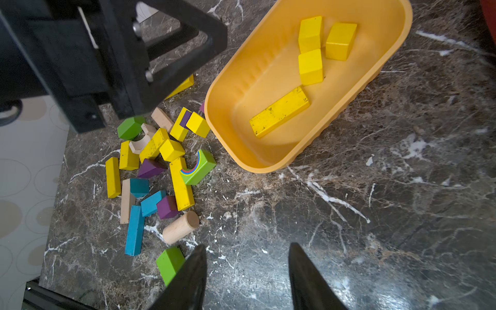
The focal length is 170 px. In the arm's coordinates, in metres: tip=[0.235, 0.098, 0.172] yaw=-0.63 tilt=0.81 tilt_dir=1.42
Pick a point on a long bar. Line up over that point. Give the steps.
Long bar: at (181, 185)
Where the gripper would land: (299, 220)
Gap right in the image ~ -0.207 m
Gap up in the image ~ 0.048 m
Image right, in the arm's axes = (cos(yaw), sin(yaw)) = (cos(-0.63), sin(-0.63)) = (0.808, -0.589)
Image up, in the arm's axes = (-sin(yaw), cos(yaw)) = (0.589, 0.808)
Move = gap right * image right + gap up * image up = -0.207 * (0.808, -0.589) + 0.048 * (0.589, 0.808) = (-0.139, 0.161) m
Goal = tip + move = (0.235, 0.098) + (-0.139, 0.161) = (0.096, 0.259) m
Distance to move = sqrt((-0.139)**2 + 0.161**2) = 0.213 m
Already lined up (within 0.02 m)? 0.213 >= 0.02, so no
